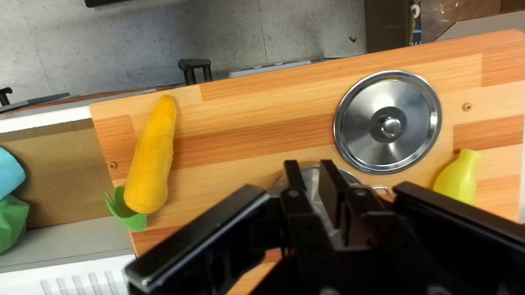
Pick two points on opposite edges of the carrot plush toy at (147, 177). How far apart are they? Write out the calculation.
Real span ≈ 10.4 cm
Opposite edges: (123, 223), (175, 125)
Span in the image = √((175 − 123)² + (223 − 125)²) = 111 px
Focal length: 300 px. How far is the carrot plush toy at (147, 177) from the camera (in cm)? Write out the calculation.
Depth = focal length × real span ÷ span in the image = 300 × 10.4 ÷ 111 = 28.1 cm
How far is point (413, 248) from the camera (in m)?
0.089
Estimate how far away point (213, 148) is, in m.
0.291
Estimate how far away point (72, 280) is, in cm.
32.8
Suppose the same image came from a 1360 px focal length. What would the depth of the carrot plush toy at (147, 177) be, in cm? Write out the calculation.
Depth = focal length × real span ÷ span in the image = 1360 × 10.4 ÷ 111 = 127.4 cm
